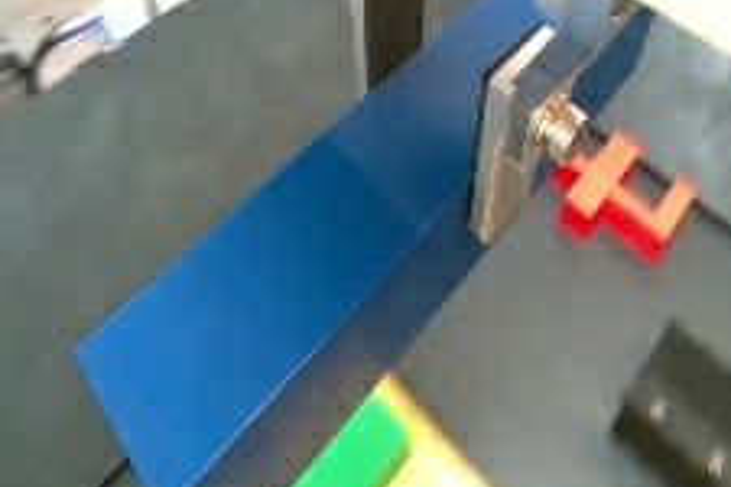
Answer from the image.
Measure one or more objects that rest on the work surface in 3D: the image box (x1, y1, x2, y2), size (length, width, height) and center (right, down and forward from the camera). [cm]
1. red plastic part: [552, 133, 695, 263]; [13.5, 9.5, 3.2]; [26.2, -3.4, 50.7] cm

